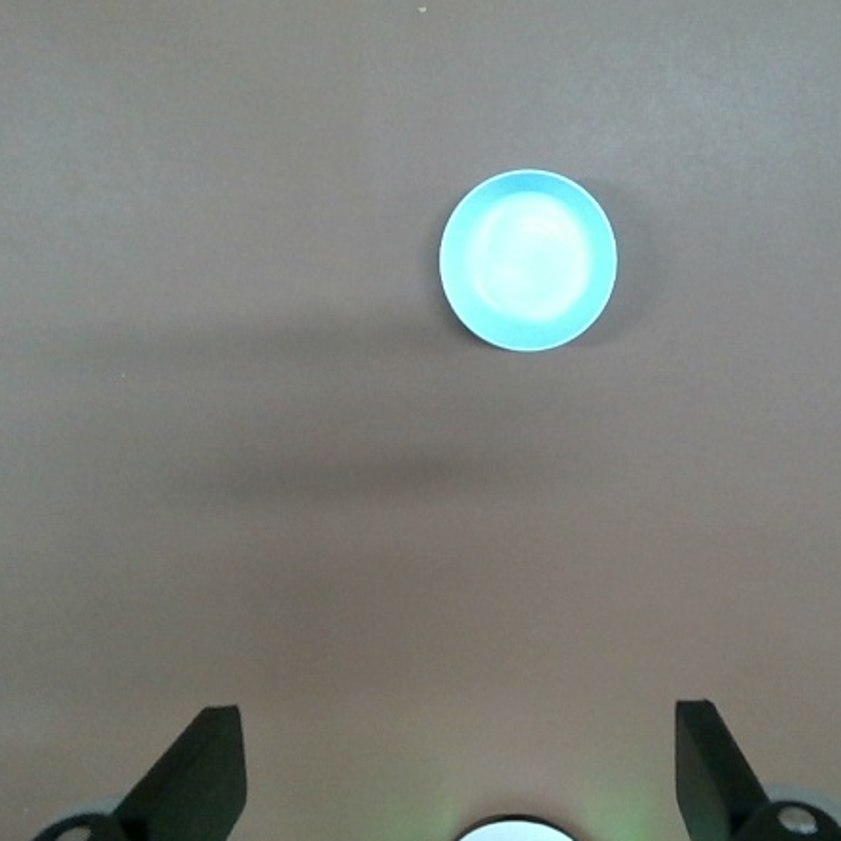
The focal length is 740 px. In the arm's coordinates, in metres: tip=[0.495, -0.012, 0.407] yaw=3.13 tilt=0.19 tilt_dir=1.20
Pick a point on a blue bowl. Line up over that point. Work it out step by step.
Blue bowl: pixel (527, 245)
Spot straight below the gripper: (525, 368)
Error right in the picture ≈ 0.001 m
Error up in the picture ≈ 0.090 m
Picture right, in the arm's axes = (cos(yaw), sin(yaw)) = (cos(3.13), sin(3.13)) = (-1.000, 0.012)
Picture up, in the arm's axes = (-sin(yaw), cos(yaw)) = (-0.012, -1.000)
Move = error right × picture right + error up × picture up = 0.001 × (-1.000, 0.012) + 0.090 × (-0.012, -1.000) = (-0.002, -0.090) m
Goal = tip + move = (0.495, -0.012) + (-0.002, -0.090) = (0.493, -0.102) m
Distance to move = √((-0.002)² + (-0.090)²) = 0.090 m
Lined up already (within 0.02 m)? 0.090 ≥ 0.02, so no
